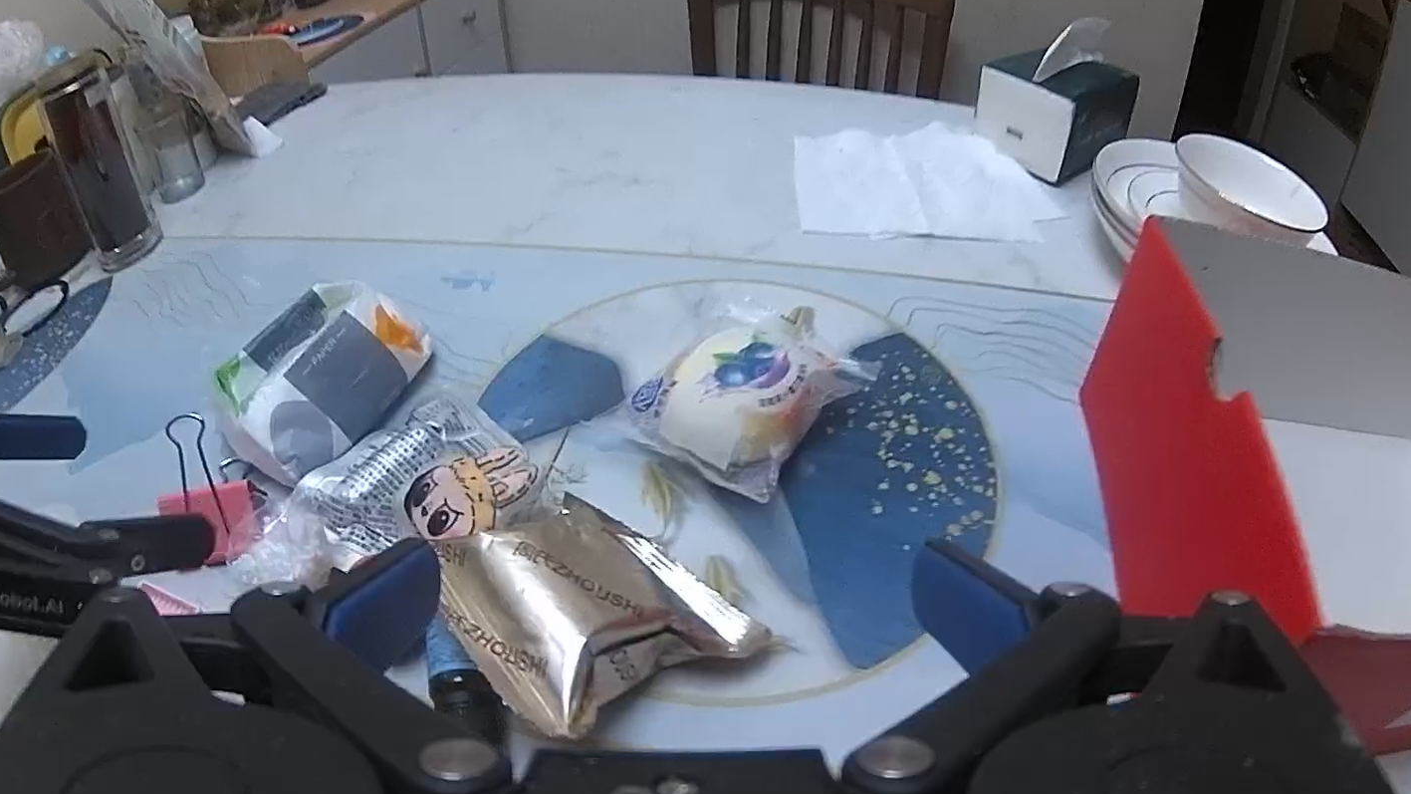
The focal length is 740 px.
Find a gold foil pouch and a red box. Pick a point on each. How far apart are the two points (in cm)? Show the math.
Gold foil pouch: pixel (587, 609), depth ≈ 22.0 cm
Red box: pixel (1195, 449), depth ≈ 21.9 cm
Gap across the image ≈ 21.8 cm
Depth gap = 22.0 - 21.9 = 0.1 cm
Distance = sqrt(gap across the image^2 + depth gap^2) = sqrt(21.8^2 + 0.1^2) = 21.8 cm
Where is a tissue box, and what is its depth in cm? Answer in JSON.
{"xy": [1060, 101], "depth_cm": 47.3}
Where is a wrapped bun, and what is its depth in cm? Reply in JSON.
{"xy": [747, 399], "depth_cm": 29.8}
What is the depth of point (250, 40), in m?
0.72
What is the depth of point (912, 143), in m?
0.55
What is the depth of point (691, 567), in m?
0.29
